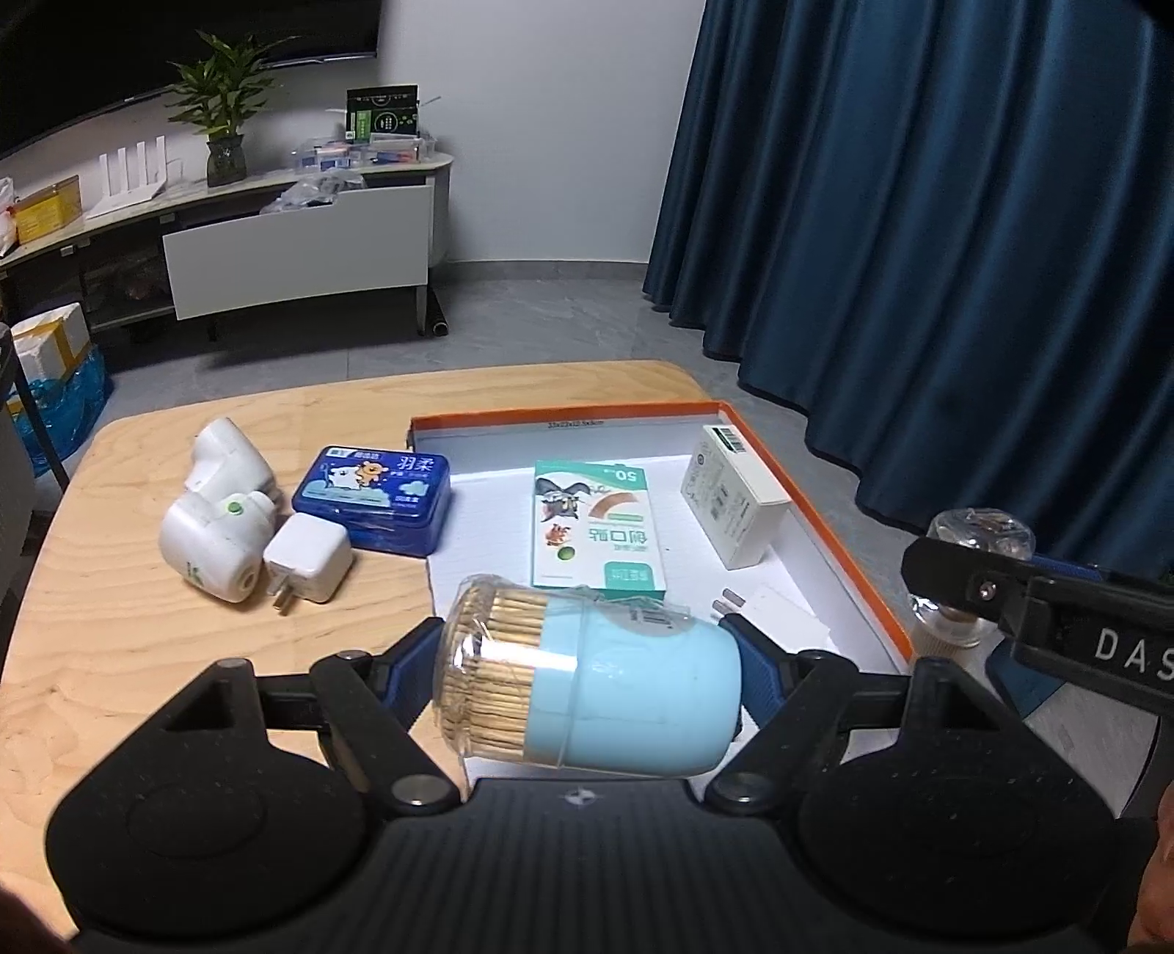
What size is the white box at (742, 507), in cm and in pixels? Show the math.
Physical span ≈ 8.5 cm
Endpoints: (699, 436), (768, 550)
Span in the image = sqrt((768 - 699)^2 + (550 - 436)^2) = 133 px
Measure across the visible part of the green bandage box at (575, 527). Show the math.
Physical span ≈ 6.8 cm
Endpoints: (532, 525), (655, 531)
Span in the image = sqrt((655 - 532)^2 + (531 - 525)^2) = 123 px
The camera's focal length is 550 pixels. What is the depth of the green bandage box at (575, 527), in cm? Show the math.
Depth = focal length * physical span / span in the image = 550 * 6.8 / 123 = 30.4 cm
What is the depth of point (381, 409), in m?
0.414
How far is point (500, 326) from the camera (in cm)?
138.4
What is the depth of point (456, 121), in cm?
121.5
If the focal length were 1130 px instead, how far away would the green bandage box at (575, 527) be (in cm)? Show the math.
Depth = focal length * physical span / span in the image = 1130 * 6.8 / 123 = 62.5 cm
